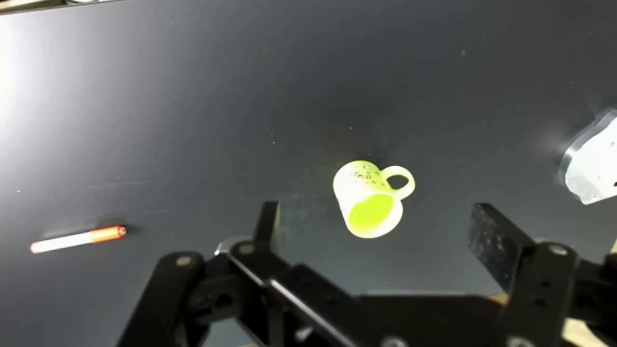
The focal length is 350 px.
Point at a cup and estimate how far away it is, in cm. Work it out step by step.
Location: (359, 186)
Edges: (365, 238), (376, 166)
Span in the image = sqrt((376 - 365)**2 + (238 - 166)**2) = 73 px
Real span ~ 11.5 cm
Depth = focal length * real span / span in the image = 350 * 11.5 / 73 = 55.1 cm
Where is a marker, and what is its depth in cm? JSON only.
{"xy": [77, 240], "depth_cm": 55.7}
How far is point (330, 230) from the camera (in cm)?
65.2
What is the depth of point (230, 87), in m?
0.487
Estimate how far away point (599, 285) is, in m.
0.110
